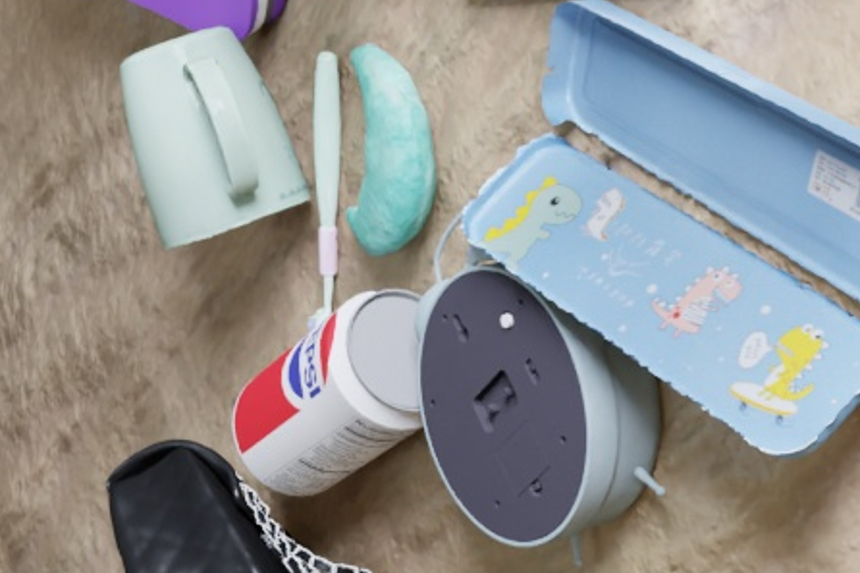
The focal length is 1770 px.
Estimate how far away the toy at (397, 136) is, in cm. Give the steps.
Endpoints: (378, 46), (376, 256)
Actual size ~ 10.4 cm
Apparent size = sqrt((378 - 376)**2 + (256 - 46)**2) = 210 px
Distance = focal length * actual size / apparent size = 1770 * 10.4 / 210 = 87.7 cm
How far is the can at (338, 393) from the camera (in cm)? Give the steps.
Endpoints: (237, 457), (418, 342)
Actual size ~ 10.7 cm
Apparent size = sqrt((418 - 237)**2 + (457 - 342)**2) = 214 px
Distance = focal length * actual size / apparent size = 1770 * 10.7 / 214 = 88.5 cm
